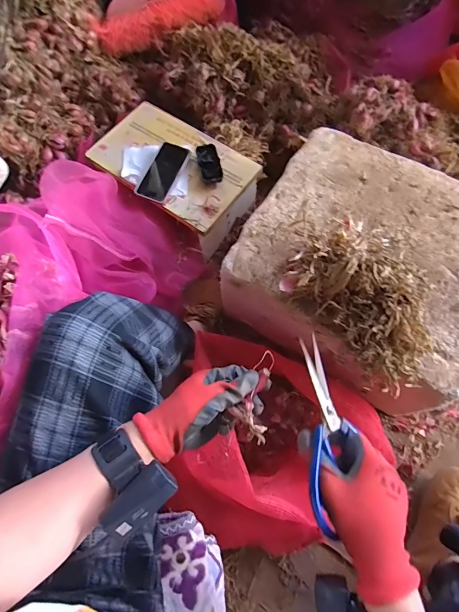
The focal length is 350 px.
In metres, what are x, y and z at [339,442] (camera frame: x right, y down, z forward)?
(0.124, 0.154, 0.398)

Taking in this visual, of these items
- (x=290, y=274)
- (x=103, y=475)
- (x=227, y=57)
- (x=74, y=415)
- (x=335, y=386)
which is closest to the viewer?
(x=103, y=475)

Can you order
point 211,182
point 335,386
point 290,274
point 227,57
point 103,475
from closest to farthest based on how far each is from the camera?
point 103,475
point 290,274
point 335,386
point 211,182
point 227,57

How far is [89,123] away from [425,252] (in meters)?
0.916

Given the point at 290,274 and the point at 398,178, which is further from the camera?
the point at 398,178

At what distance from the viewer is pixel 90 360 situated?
405 millimetres

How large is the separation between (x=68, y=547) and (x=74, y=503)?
0.041 metres

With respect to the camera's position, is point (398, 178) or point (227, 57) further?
point (227, 57)

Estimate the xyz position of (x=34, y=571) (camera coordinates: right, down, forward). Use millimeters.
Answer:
(-165, 225, 299)

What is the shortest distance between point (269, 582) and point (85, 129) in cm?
116.7

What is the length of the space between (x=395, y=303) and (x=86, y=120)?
0.943m

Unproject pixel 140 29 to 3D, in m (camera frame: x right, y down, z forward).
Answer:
(-0.266, -0.830, 1.059)

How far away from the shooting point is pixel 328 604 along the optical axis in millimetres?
320

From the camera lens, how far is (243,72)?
971 mm

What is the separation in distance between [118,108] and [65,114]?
0.465ft

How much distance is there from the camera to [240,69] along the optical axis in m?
0.974

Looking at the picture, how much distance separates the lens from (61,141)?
0.937m

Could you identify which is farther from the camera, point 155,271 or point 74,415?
point 155,271

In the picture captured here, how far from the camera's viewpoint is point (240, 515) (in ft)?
2.136

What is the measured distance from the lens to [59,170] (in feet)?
2.478

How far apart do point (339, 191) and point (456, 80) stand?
2.421 ft

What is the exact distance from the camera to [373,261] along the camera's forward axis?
501 mm

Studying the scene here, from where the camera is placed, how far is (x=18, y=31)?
2.929 feet
